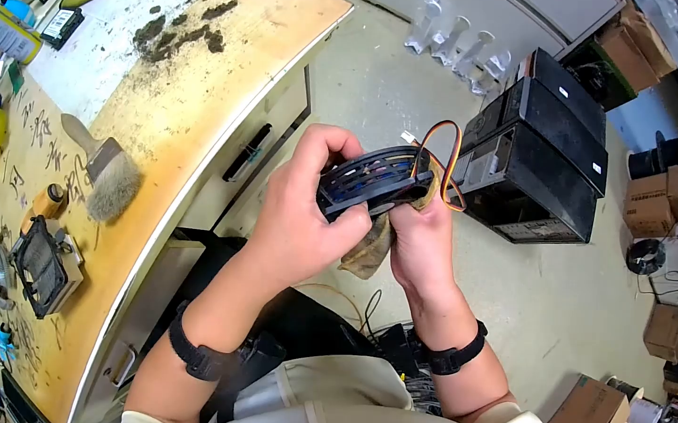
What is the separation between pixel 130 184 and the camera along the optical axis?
0.708ft

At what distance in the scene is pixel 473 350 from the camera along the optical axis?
248mm

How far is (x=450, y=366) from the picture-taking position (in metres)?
0.246

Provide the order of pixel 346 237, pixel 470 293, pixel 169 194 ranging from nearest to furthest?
pixel 346 237
pixel 169 194
pixel 470 293

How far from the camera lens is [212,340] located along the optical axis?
0.651ft

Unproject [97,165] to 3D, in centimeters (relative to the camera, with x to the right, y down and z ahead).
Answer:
(-23.6, -5.0, 21.1)

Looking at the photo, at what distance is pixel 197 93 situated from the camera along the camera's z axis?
0.245 m

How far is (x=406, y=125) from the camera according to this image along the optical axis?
1.021 metres

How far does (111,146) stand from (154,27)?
0.164m

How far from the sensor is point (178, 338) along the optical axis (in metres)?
0.195

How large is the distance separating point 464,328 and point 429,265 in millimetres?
83

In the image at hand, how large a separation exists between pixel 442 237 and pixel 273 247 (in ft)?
0.451

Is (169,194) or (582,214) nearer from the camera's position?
(169,194)

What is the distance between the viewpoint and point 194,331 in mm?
193

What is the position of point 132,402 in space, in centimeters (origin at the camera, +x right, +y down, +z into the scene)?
(-19.9, 18.7, 18.2)

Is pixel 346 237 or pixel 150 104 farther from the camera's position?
pixel 150 104

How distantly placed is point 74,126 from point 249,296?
0.970ft

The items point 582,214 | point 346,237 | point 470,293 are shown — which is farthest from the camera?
point 470,293

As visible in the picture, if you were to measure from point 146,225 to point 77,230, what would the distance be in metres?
0.104

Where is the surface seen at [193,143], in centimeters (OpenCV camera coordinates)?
(-13.4, -6.5, 24.1)

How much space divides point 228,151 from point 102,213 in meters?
0.207

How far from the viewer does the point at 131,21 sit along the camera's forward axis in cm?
24.5
